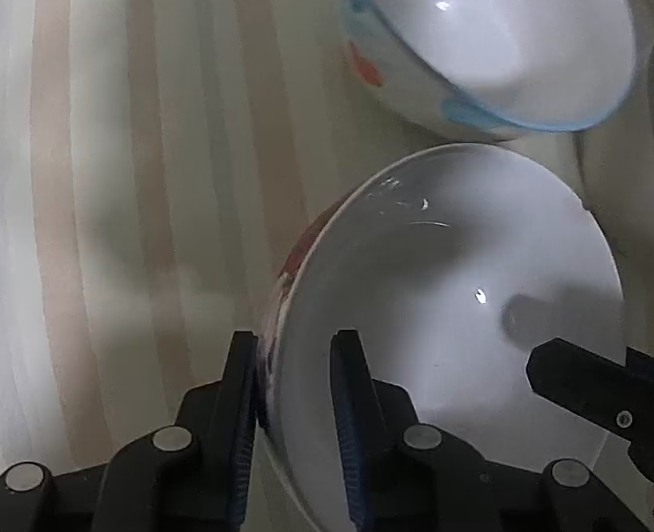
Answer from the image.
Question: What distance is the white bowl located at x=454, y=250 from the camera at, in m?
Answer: about 0.15 m

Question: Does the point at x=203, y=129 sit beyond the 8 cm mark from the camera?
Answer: yes

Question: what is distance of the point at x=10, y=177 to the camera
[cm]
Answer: about 15 cm

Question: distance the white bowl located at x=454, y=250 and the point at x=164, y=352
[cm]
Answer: about 10 cm

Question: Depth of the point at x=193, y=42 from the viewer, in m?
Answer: about 0.17 m

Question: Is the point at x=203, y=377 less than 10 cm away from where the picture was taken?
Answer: no

